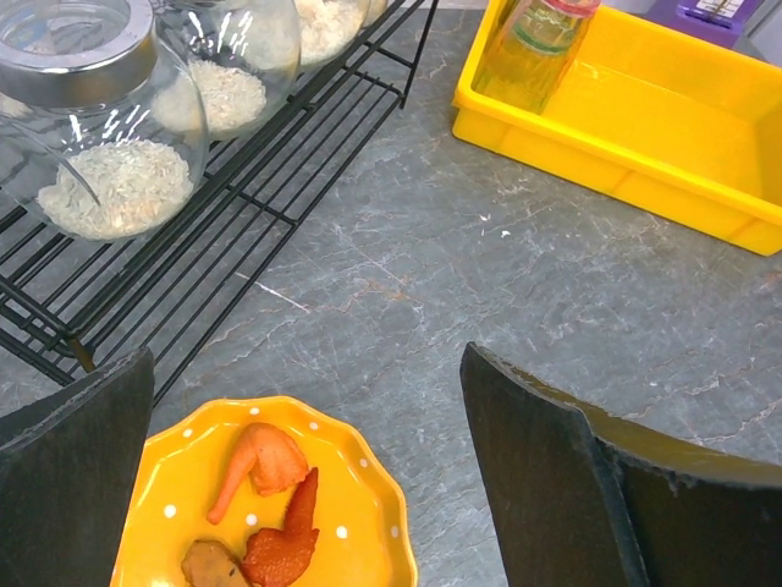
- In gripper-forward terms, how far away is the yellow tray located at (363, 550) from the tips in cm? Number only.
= 0.9
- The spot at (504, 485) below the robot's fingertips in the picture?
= yes
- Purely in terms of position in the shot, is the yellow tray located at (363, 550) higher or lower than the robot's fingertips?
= lower
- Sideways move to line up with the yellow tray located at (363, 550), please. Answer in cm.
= right by 3.3
